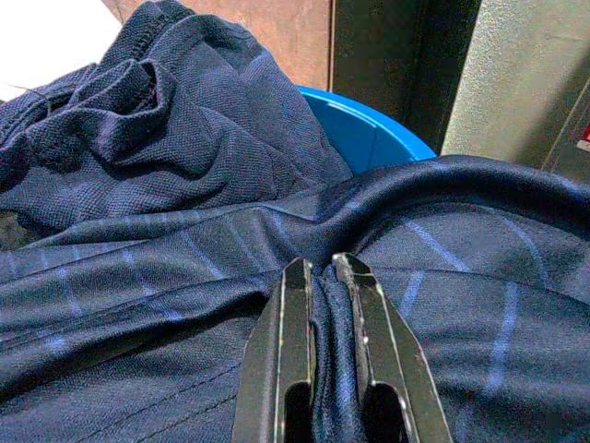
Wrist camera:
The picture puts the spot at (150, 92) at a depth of 0.162 meters.
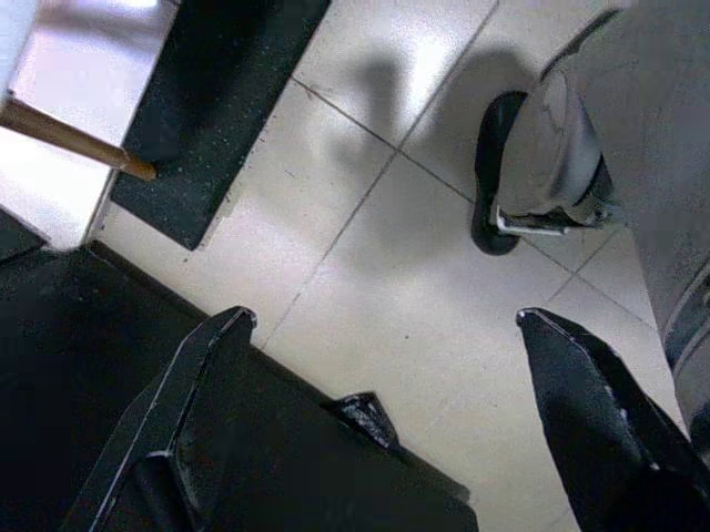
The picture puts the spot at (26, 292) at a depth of 0.529 meters.
